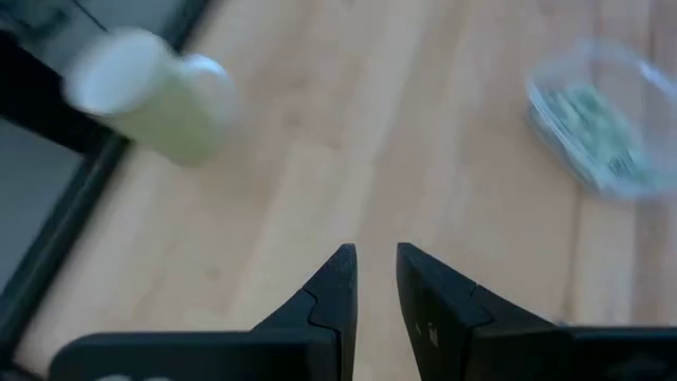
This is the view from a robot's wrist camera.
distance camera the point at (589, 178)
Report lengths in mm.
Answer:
I'd say 305 millimeters.
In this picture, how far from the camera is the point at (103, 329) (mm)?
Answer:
It's about 336 millimeters away.
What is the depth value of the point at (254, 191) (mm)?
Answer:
357 millimeters.
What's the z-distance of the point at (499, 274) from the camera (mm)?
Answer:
It's roughly 293 millimeters from the lens.
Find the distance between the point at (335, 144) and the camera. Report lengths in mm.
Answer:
Roughly 360 millimeters from the viewpoint.
